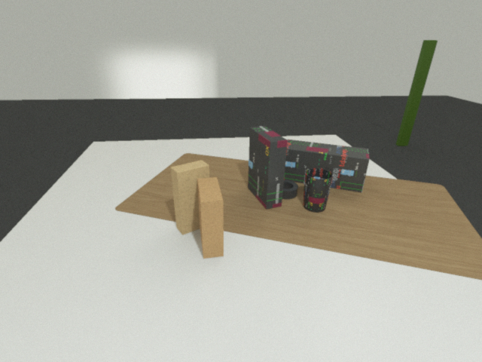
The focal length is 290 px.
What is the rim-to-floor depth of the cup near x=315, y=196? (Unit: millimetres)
67
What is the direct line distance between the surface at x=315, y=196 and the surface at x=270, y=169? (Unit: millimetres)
98
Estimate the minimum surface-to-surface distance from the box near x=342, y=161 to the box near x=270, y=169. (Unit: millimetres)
48
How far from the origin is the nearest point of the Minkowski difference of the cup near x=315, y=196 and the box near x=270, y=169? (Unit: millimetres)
40
